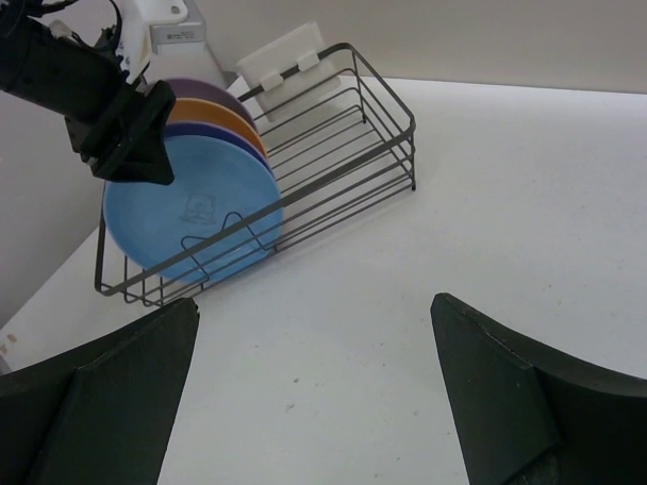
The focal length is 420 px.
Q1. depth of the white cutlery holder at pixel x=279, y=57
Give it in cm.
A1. Roughly 60.3 cm.

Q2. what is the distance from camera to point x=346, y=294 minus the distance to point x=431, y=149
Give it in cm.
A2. Roughly -8.6 cm.

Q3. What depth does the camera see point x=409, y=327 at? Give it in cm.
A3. Roughly 42.6 cm.

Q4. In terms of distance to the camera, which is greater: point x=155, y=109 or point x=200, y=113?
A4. Point x=200, y=113.

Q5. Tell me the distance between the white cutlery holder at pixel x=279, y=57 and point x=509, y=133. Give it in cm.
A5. Roughly 33.2 cm.

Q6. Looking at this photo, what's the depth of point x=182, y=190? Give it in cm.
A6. Roughly 47.3 cm.

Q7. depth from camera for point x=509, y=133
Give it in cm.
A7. Roughly 53.1 cm.

